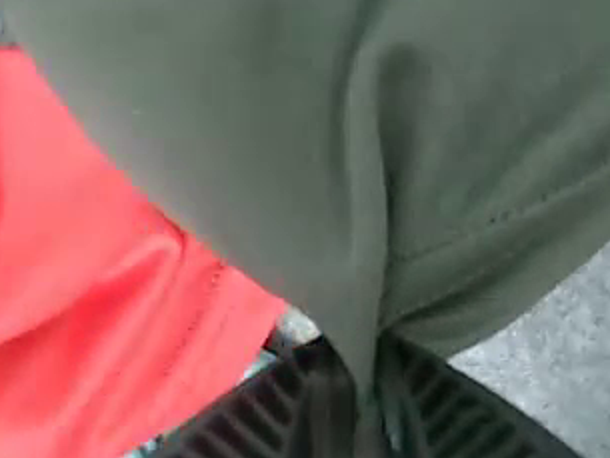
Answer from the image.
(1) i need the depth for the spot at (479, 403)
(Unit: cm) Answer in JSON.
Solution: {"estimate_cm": 11.1}
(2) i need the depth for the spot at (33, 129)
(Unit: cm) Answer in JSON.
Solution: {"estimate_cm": 20.9}
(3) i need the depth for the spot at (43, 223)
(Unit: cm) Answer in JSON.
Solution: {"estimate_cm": 20.5}
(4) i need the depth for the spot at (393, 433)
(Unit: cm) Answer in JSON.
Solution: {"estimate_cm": 12.2}
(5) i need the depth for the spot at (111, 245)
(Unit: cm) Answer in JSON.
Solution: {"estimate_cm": 20.3}
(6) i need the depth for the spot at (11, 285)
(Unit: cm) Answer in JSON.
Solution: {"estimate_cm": 20.2}
